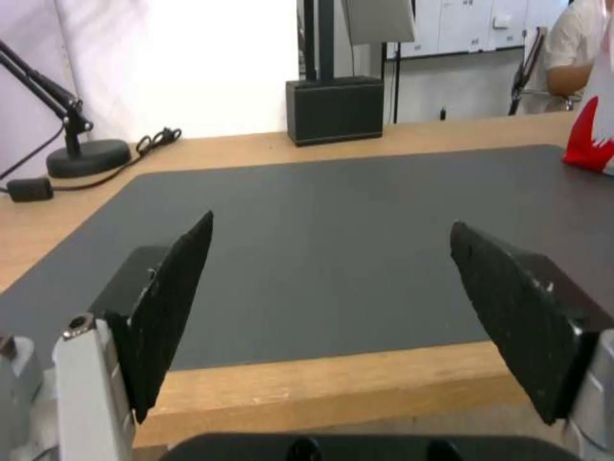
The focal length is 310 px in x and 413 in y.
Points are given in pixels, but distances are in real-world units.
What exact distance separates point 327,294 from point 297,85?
0.443m

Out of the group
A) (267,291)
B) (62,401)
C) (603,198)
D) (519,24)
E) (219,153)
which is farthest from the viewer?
(519,24)

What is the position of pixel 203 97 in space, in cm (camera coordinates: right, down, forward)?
(-25.2, -24.8, 76.1)

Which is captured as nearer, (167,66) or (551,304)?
(551,304)

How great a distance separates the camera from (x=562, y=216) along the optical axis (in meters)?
0.380

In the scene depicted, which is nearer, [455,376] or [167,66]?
[455,376]

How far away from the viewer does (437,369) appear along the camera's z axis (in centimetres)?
22.7

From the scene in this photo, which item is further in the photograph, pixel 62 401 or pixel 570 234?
pixel 570 234

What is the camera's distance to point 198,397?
217mm

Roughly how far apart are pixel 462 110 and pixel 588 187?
2913 millimetres

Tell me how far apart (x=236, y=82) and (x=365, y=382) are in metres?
0.677

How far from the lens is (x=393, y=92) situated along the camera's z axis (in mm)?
2845

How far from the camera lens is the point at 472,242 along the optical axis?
0.114 metres

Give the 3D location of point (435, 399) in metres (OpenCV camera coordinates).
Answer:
(0.095, 0.092, 0.227)

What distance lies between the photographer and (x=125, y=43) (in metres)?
0.711

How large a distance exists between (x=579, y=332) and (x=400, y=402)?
0.562ft

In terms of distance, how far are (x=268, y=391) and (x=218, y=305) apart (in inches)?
3.56

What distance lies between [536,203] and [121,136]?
0.859m

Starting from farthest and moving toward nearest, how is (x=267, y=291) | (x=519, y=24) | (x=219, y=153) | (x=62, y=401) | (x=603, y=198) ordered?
(x=519, y=24), (x=219, y=153), (x=603, y=198), (x=267, y=291), (x=62, y=401)

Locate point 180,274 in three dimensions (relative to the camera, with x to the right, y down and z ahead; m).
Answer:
(-0.042, 0.011, 0.105)

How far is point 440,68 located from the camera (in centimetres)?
286.4

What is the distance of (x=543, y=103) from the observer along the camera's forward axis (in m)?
1.877

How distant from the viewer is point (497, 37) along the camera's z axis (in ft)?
8.924
